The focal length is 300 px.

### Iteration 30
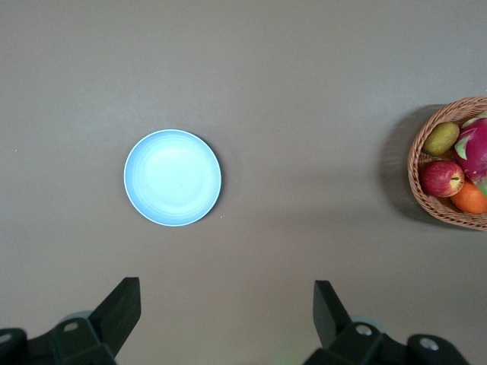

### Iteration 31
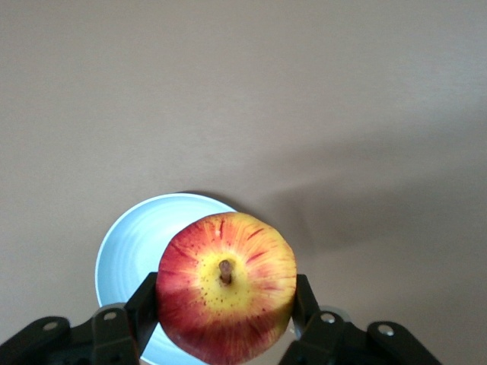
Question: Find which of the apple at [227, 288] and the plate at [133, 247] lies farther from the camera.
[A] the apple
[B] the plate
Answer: B

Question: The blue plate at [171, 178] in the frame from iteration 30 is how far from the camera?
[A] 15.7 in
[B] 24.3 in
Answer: B

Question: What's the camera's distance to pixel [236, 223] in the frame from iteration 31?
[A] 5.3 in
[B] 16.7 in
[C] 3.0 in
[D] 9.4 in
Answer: A

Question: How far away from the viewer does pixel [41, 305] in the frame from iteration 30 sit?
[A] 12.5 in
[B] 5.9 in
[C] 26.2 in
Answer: C

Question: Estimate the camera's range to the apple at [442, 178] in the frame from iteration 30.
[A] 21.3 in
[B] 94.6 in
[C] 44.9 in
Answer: A

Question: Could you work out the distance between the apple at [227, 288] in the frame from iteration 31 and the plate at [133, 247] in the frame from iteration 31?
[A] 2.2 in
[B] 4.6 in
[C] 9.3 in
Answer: C

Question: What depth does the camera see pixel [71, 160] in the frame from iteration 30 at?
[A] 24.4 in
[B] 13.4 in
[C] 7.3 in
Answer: A

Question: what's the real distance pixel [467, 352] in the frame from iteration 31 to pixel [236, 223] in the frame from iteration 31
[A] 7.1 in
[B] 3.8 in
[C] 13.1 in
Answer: C

